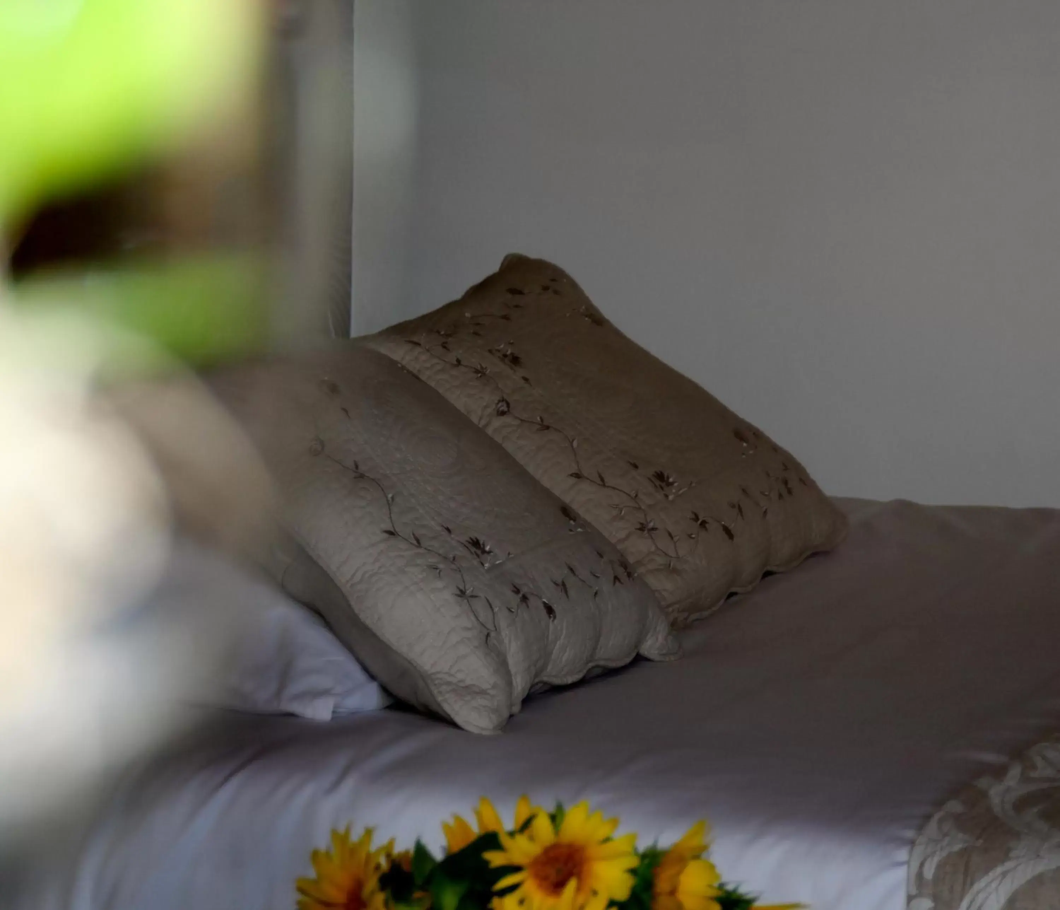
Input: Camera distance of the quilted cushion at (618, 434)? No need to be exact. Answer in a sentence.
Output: Seen from the camera, the quilted cushion at (618, 434) lies at a depth of 2.4 m.
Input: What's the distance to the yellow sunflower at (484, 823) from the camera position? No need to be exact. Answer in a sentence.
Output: Looking through the camera, the yellow sunflower at (484, 823) is about 1.5 m away.
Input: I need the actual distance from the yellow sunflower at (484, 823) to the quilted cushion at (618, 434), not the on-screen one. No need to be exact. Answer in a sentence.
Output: Going straight from the yellow sunflower at (484, 823) to the quilted cushion at (618, 434) covers 1.0 m.
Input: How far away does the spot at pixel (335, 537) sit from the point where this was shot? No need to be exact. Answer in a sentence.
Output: Along the camera's viewing axis, the spot at pixel (335, 537) is 2.0 m out.
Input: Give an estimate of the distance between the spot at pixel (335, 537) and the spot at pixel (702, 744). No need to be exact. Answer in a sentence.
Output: The segment joining the spot at pixel (335, 537) and the spot at pixel (702, 744) has a length of 0.4 m.
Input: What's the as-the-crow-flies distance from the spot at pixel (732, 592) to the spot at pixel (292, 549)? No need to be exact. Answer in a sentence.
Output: The real-world distance between the spot at pixel (732, 592) and the spot at pixel (292, 549) is approximately 0.6 m.
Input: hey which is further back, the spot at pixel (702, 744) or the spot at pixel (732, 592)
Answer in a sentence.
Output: Between the spot at pixel (732, 592) and the spot at pixel (702, 744), the one that lies farther from the camera is the spot at pixel (732, 592).
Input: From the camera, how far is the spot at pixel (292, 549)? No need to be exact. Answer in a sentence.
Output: The spot at pixel (292, 549) has a depth from the camera of 2.1 m.
